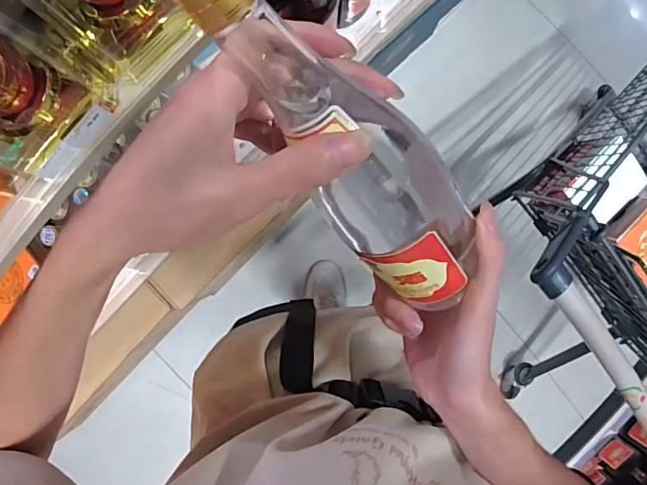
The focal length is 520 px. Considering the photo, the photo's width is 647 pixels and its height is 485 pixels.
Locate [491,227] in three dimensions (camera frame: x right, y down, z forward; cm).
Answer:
(10.3, -1.0, 30.2)

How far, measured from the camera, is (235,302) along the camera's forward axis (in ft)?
4.572

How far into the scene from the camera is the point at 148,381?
140.2 centimetres

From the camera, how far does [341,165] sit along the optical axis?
0.222 meters

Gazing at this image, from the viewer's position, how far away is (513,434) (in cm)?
33.3

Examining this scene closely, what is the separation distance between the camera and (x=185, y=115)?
21.3cm

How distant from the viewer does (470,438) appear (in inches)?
13.43

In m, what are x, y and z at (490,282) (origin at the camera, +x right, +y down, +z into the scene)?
(0.104, 0.023, 0.304)

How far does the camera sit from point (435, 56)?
1.418m

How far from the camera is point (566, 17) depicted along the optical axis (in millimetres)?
1432

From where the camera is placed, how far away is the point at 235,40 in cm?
21.7
